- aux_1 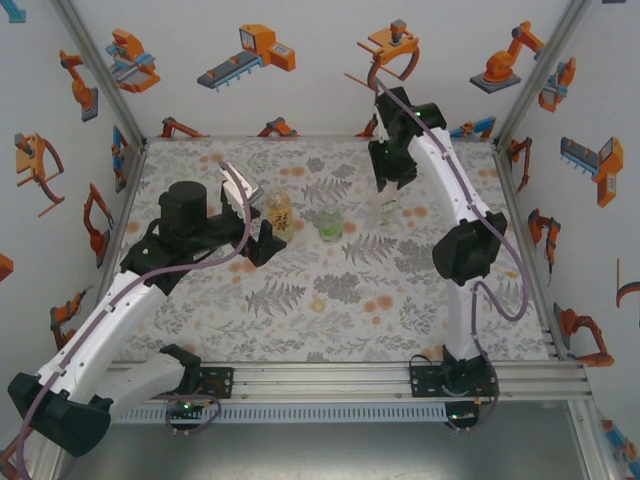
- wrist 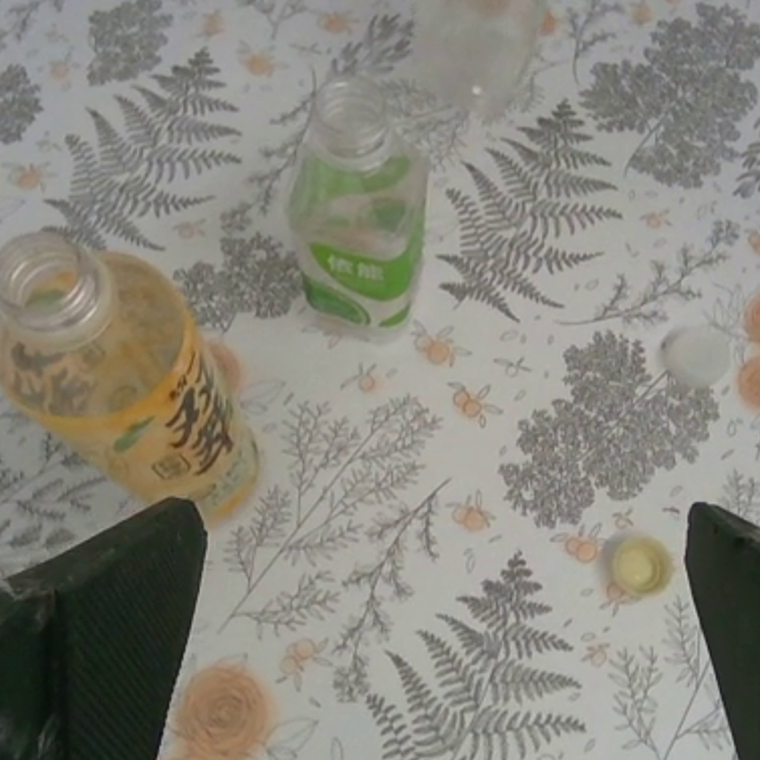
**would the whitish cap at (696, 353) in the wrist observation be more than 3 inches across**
no

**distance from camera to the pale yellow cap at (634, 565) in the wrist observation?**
approx. 16.0 inches

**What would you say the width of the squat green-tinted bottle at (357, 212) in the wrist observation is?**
approx. 2.3 inches

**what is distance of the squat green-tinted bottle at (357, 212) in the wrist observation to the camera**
approx. 12.7 inches

